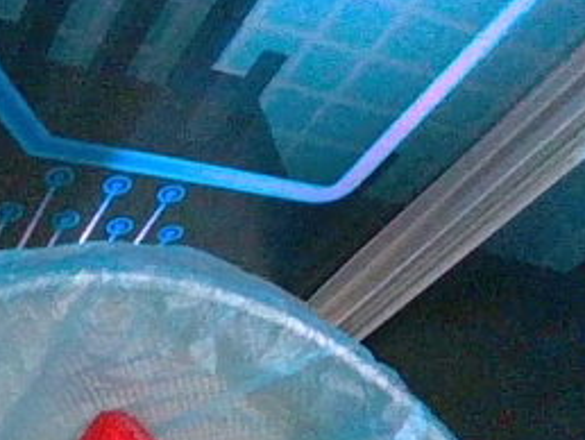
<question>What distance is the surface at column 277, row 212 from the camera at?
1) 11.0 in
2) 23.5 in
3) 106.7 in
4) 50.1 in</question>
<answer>2) 23.5 in</answer>
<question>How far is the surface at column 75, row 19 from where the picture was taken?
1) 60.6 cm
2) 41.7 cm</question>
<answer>2) 41.7 cm</answer>
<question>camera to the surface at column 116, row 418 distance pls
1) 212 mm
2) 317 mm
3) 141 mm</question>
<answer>2) 317 mm</answer>
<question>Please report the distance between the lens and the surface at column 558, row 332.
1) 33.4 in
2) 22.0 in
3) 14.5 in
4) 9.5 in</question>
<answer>2) 22.0 in</answer>
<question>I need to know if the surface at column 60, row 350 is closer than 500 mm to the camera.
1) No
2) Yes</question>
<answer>2) Yes</answer>
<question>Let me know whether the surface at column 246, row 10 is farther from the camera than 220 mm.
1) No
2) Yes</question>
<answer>2) Yes</answer>
